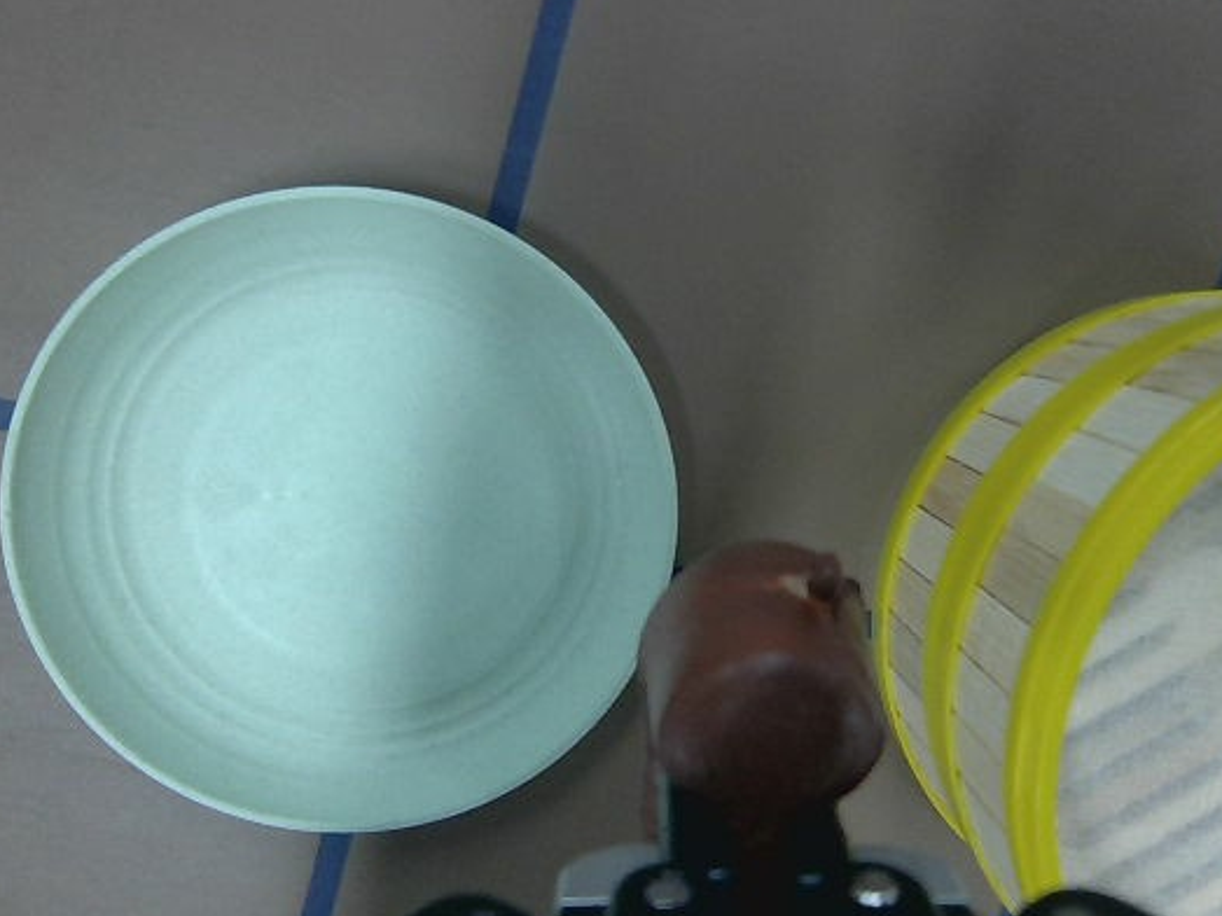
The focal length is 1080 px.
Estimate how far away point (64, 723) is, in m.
0.352
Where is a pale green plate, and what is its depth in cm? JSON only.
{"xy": [248, 531], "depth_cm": 34.5}
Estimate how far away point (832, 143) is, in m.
0.348
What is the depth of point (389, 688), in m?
0.356
